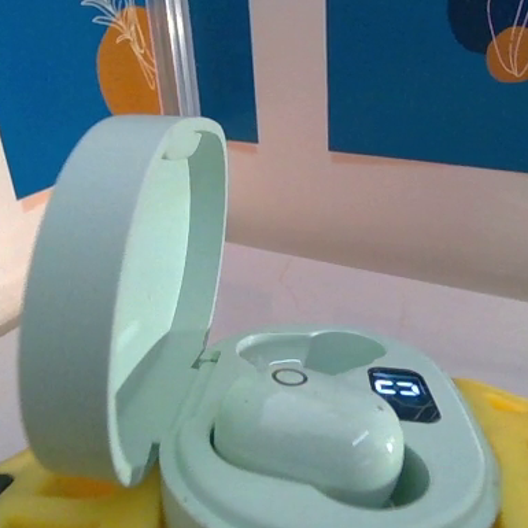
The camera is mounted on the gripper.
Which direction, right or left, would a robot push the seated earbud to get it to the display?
right
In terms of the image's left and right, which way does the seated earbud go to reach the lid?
left
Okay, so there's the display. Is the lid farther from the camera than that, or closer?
closer
